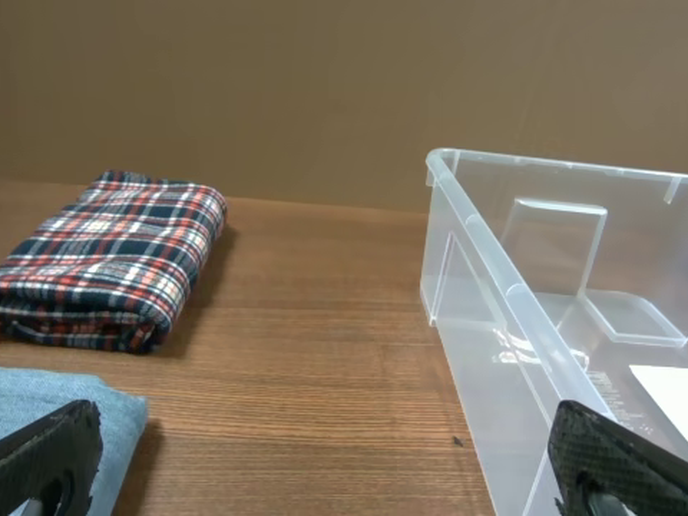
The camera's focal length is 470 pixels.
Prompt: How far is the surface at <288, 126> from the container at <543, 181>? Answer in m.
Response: The segment joining the surface at <288, 126> and the container at <543, 181> has a length of 0.304 metres.

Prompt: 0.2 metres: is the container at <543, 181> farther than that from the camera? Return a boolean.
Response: True

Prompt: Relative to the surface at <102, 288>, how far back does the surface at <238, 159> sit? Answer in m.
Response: The offset in depth of the surface at <238, 159> relative to the surface at <102, 288> is 0.272 metres.

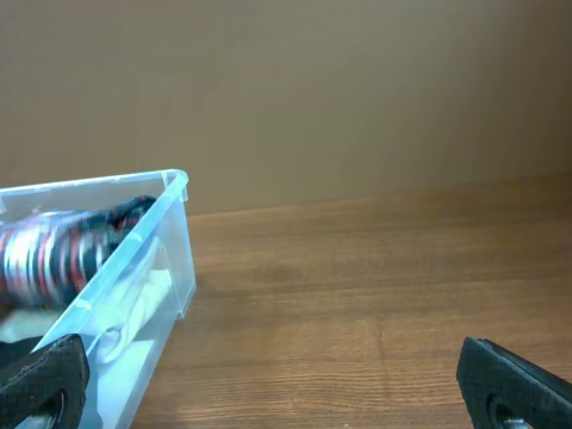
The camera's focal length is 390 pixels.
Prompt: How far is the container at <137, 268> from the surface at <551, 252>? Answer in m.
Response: The segment joining the container at <137, 268> and the surface at <551, 252> has a length of 0.431 metres.

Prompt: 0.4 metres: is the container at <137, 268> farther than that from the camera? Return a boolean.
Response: False

